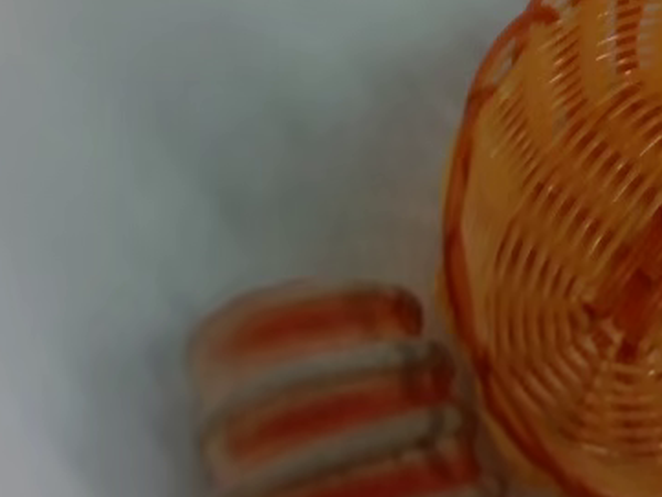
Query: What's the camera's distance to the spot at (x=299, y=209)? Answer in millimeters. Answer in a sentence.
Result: It's roughly 277 mm from the lens.
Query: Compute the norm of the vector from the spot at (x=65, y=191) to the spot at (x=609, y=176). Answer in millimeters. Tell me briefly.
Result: Estimated: 137 mm.
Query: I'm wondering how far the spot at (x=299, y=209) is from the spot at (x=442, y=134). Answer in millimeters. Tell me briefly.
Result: approx 50 mm
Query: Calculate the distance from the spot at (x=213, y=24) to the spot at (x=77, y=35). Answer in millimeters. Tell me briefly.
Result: Around 36 mm, point to point.
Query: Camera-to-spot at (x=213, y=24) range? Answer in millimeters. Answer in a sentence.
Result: The camera is 294 mm from the spot at (x=213, y=24).
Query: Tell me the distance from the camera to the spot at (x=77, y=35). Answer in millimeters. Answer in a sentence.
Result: The depth is 279 mm.
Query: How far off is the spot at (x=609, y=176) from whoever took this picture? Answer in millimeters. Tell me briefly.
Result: 290 mm, roughly.
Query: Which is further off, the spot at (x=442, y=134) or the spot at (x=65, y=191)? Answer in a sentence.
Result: The spot at (x=442, y=134) lies farther out.
